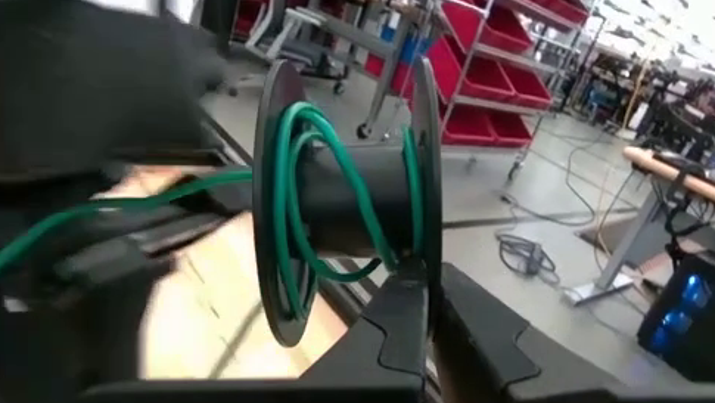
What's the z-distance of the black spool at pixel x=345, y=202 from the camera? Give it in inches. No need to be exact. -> Its depth is about 5 inches.
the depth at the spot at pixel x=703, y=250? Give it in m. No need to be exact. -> It's about 2.01 meters away.
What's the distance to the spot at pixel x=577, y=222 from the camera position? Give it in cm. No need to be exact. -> 338 centimeters from the camera.
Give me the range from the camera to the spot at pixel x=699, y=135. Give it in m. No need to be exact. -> The camera is 2.09 meters from the spot at pixel x=699, y=135.
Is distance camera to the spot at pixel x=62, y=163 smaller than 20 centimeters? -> yes
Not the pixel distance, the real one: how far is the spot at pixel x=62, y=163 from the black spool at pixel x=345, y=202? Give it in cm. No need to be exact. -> roughly 7 centimeters
